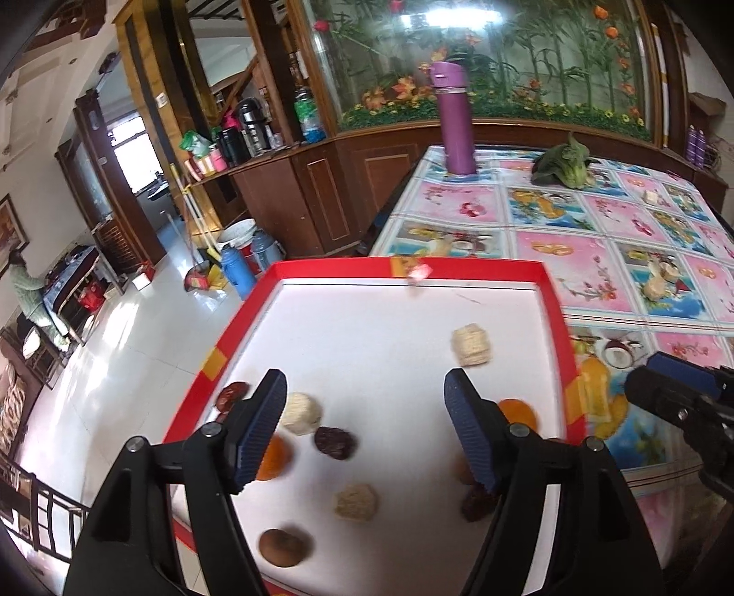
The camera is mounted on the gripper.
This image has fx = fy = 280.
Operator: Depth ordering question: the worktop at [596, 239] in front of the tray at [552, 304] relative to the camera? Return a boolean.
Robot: False
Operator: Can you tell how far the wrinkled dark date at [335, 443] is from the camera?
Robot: The z-distance from the camera to the wrinkled dark date at [335, 443] is 14.4cm.
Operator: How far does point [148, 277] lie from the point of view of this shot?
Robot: From the lens, point [148, 277] is about 235.6cm away.
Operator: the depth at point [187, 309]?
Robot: Seen from the camera, point [187, 309] lies at a depth of 173.2cm.
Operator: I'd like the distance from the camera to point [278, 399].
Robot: Point [278, 399] has a depth from the camera of 10.3cm.
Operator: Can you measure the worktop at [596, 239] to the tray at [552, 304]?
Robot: The 3D distance between the worktop at [596, 239] and the tray at [552, 304] comes to 18.9cm.
